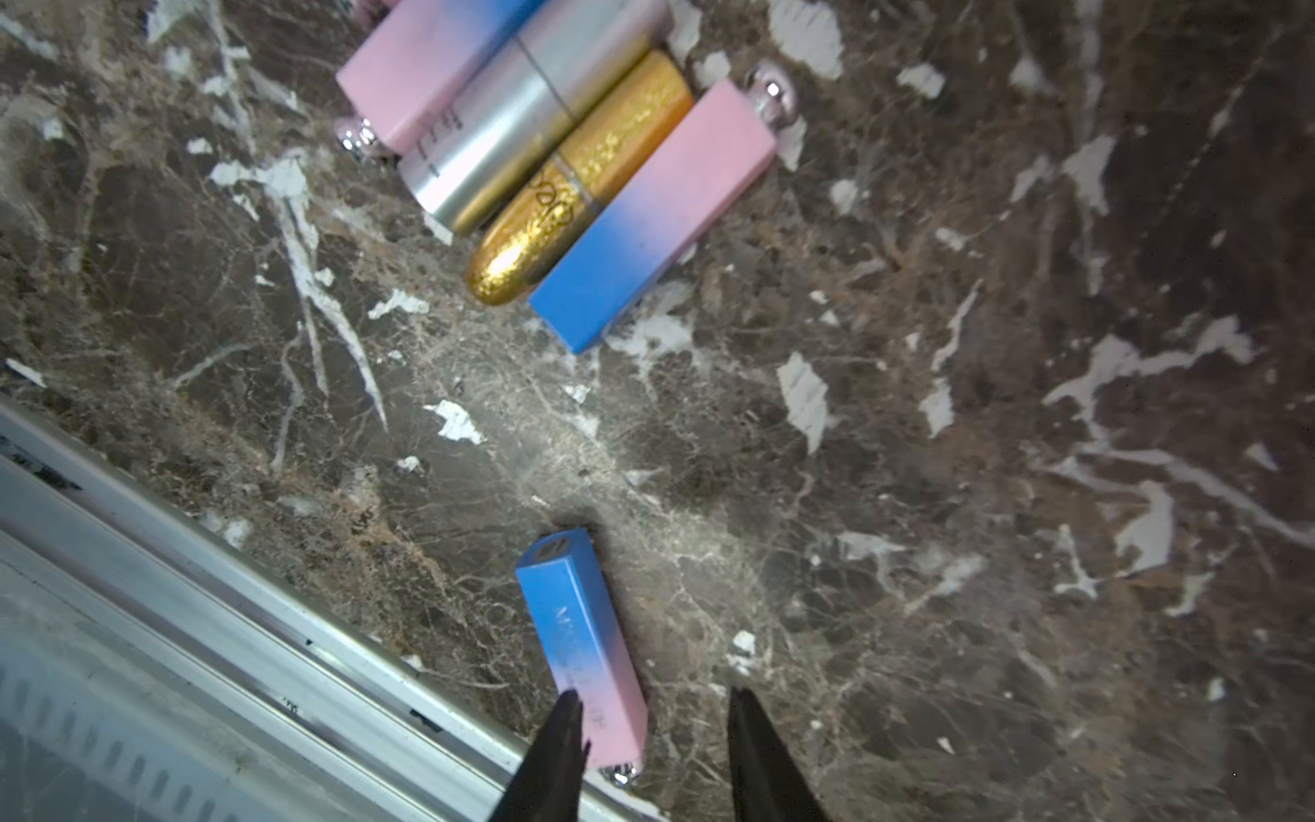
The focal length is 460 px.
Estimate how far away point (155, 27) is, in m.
0.135
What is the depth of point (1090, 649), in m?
0.145
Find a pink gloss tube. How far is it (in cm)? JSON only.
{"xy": [719, 149], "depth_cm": 10.9}
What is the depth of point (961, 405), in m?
0.134
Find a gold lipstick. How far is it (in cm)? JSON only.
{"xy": [637, 115], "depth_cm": 11.2}
